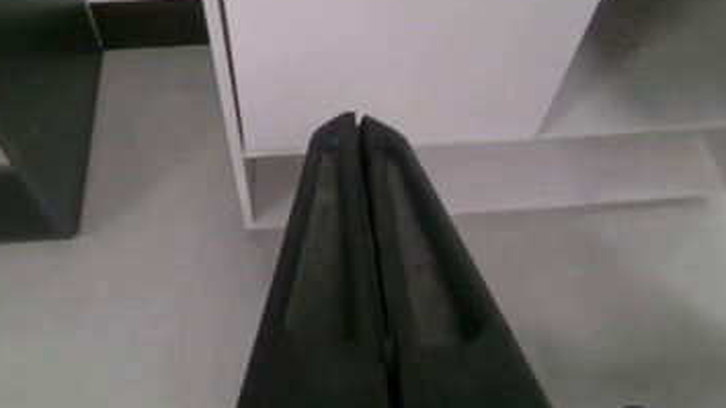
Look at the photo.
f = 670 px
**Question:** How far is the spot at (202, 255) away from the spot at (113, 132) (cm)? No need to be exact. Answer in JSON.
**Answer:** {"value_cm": 16}

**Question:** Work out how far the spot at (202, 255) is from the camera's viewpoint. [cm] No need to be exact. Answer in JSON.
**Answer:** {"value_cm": 55}

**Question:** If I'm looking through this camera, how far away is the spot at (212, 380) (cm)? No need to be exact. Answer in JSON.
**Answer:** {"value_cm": 50}

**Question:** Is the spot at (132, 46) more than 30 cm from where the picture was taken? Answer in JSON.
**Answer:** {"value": true}

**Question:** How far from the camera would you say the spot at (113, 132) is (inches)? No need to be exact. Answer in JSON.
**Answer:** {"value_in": 24}

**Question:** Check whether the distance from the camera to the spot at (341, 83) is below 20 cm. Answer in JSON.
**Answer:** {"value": false}

